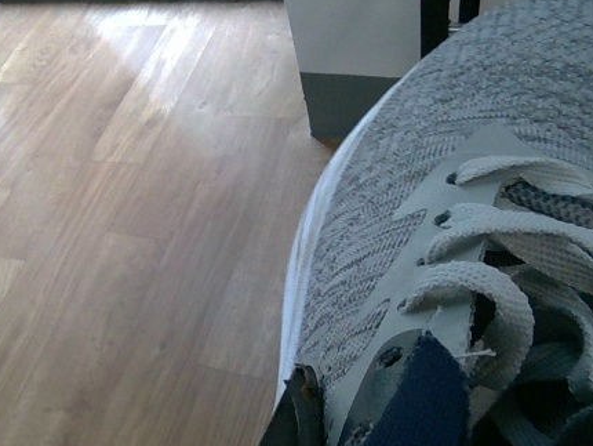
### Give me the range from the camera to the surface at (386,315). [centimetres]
The depth is 8.9 cm.

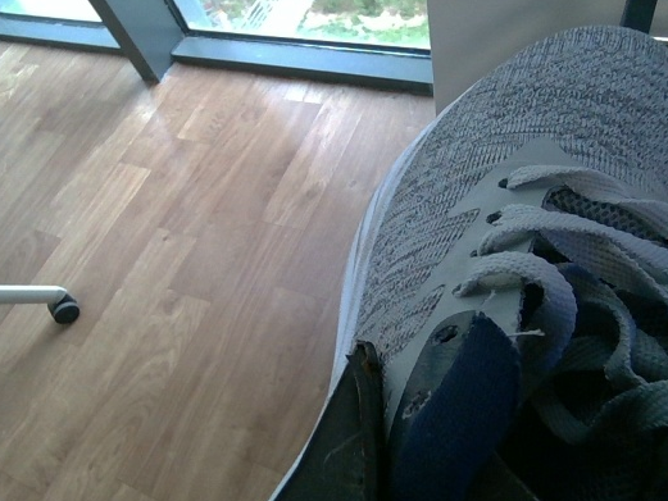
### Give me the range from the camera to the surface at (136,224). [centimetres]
The depth is 111.0 cm.

